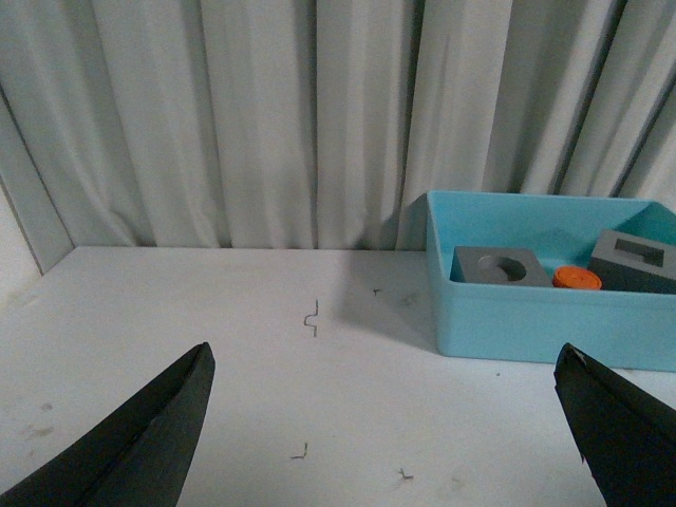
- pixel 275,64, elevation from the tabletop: 268 mm
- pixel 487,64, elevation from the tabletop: 268 mm
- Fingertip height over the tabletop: 265 mm
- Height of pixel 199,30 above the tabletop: 305 mm
